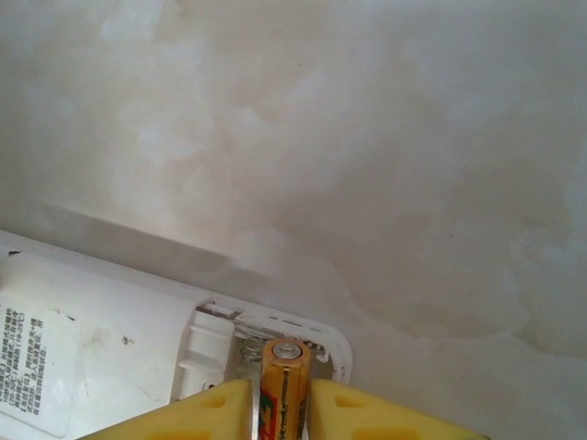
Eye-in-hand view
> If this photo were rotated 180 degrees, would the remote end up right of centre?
yes
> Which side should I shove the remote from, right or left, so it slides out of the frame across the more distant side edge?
left
